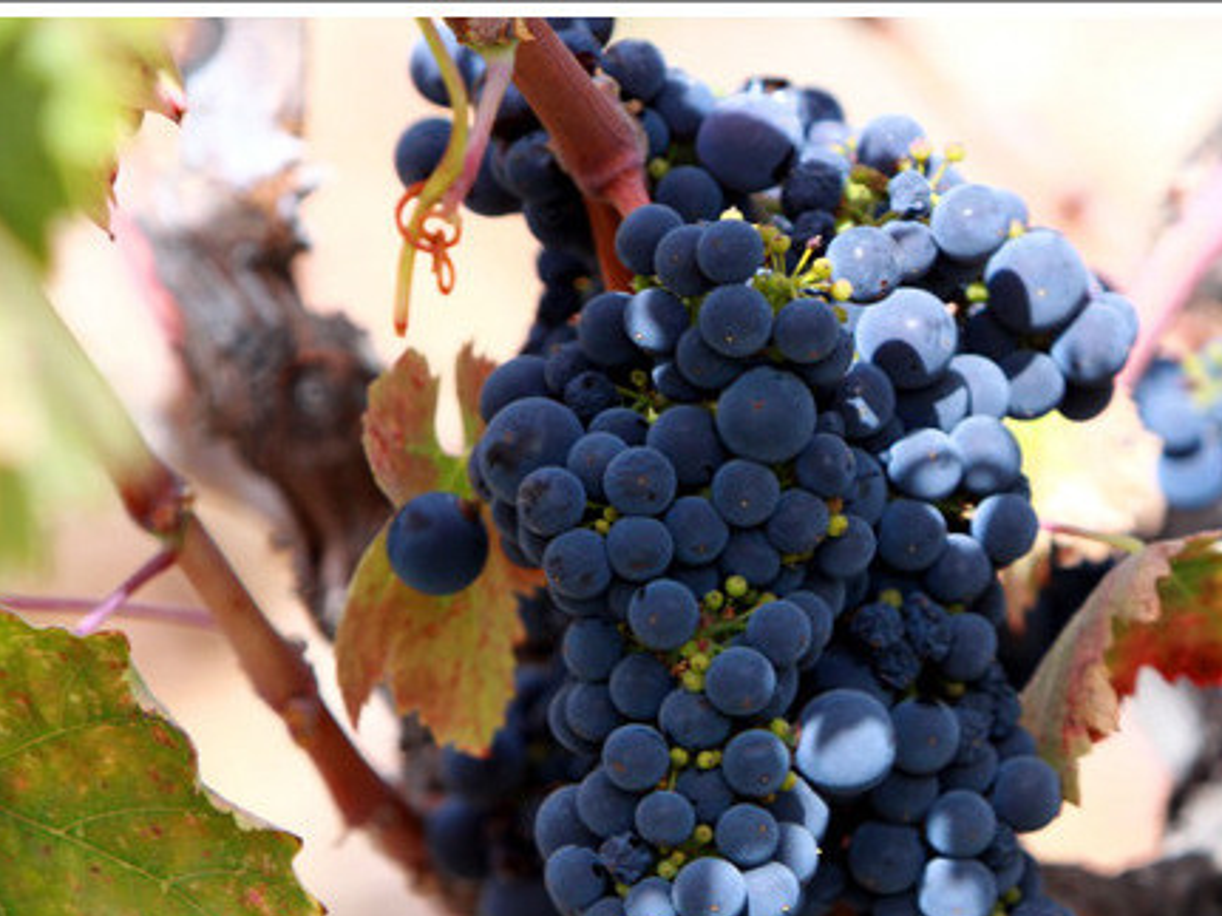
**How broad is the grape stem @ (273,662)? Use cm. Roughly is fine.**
Best guess: 1 centimeter.

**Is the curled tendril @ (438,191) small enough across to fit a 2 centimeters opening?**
yes

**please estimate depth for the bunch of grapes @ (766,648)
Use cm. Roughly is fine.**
It's about 44 centimeters away.

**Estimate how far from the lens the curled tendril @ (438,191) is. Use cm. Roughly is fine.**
Roughly 45 centimeters from the viewpoint.

